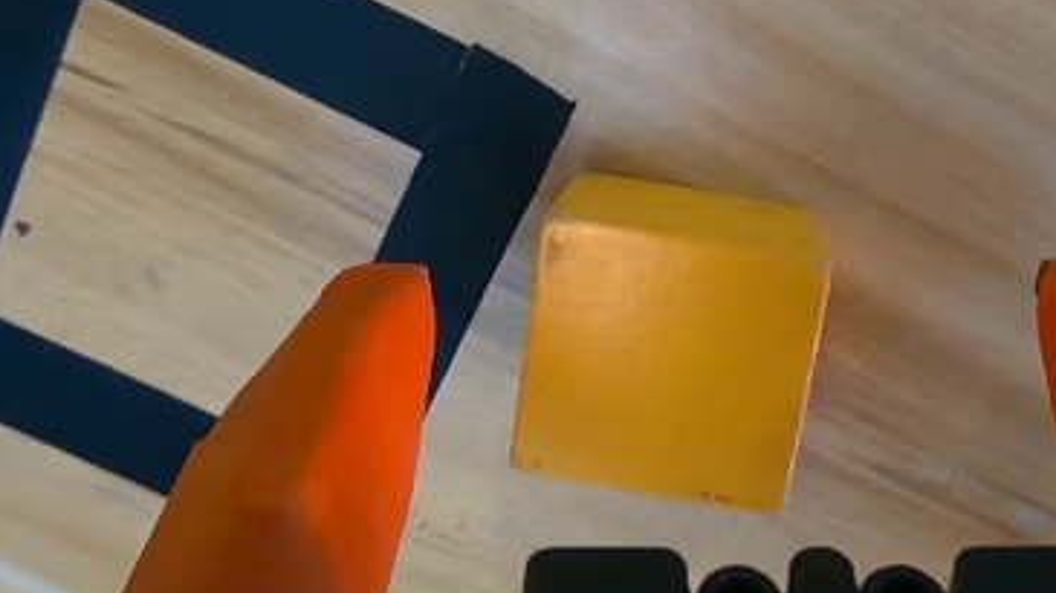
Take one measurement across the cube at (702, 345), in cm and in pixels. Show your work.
Real size ~ 4.0 cm
Endpoints: (530, 318), (813, 363)
Apparent size = sqrt((813 - 530)**2 + (363 - 318)**2) = 287 px
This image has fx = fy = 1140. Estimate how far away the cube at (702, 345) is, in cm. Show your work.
Distance from the camera = focal length * real size / apparent size = 1140 * 4.0 / 287 = 15.9 cm
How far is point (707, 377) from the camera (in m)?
0.158
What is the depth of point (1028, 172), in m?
0.189
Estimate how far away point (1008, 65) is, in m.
0.185
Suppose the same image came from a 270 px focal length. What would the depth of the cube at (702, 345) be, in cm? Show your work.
Distance from the camera = focal length * real size / apparent size = 270 * 4.0 / 287 = 3.8 cm
